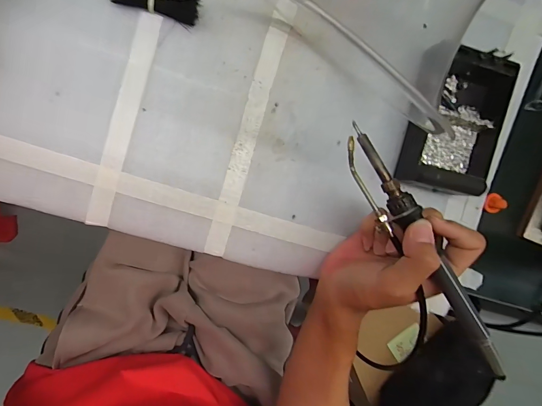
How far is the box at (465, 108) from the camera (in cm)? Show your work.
Endpoints: (476, 49), (437, 191)
Physical span ~ 13.8 cm
Span in the image = sqrt((476 - 437)**2 + (191 - 49)**2) = 147 px
Focal length ~ 300 px
Distance = focal length * physical span / span in the image = 300 * 13.8 / 147 = 28.2 cm
